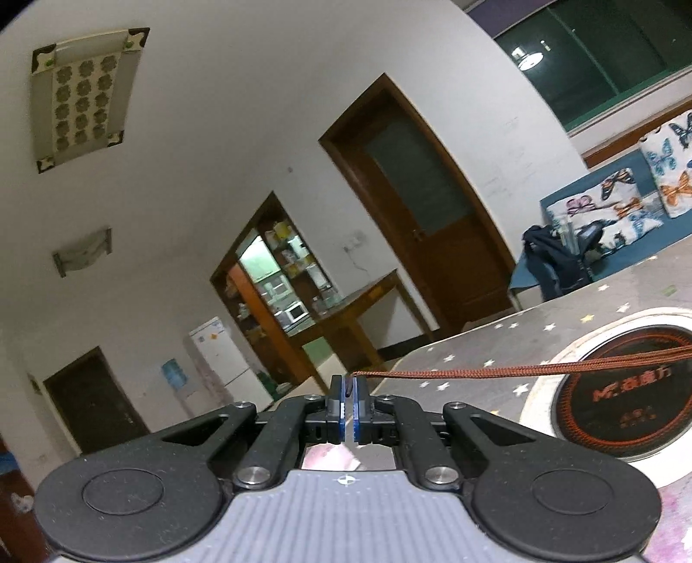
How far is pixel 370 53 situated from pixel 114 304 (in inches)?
163.73

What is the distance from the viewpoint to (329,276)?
10.264ft

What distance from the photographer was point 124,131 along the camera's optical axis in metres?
1.488

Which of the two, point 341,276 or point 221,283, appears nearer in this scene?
point 341,276

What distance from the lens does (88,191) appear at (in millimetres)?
1835

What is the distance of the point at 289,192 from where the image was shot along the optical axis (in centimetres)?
293.0

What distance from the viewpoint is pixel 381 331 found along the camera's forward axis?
119.49 inches

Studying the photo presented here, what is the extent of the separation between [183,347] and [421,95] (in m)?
4.122

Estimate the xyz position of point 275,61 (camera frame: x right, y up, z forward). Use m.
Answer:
(-0.560, 1.872, 1.903)

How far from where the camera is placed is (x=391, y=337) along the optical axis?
2.993 metres

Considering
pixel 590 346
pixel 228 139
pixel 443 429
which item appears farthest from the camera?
pixel 228 139

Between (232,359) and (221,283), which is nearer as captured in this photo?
(232,359)

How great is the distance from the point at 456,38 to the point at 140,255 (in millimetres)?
4081

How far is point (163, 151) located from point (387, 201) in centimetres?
195.8

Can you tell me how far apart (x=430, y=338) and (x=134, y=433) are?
3.810 metres

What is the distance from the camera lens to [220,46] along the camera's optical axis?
4.848 feet

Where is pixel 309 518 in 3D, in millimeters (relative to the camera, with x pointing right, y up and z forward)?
(-7, -37, 47)

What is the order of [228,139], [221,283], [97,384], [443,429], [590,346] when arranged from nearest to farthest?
[443,429]
[590,346]
[228,139]
[97,384]
[221,283]

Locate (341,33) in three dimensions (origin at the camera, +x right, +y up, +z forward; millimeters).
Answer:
(-48, 2106, 1840)

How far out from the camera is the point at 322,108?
2.295m

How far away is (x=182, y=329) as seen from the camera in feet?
13.565

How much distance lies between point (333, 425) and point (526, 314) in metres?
0.645

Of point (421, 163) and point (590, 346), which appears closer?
point (590, 346)
